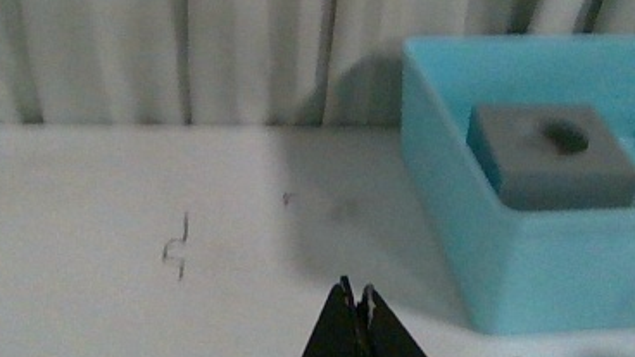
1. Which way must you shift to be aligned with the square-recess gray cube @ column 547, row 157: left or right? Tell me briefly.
Going by the photo, right.
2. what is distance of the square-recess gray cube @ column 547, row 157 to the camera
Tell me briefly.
It's roughly 43.1 centimetres from the lens.
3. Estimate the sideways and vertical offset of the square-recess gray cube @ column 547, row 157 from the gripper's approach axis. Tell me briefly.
It's 16.1 centimetres right and 15.2 centimetres down.
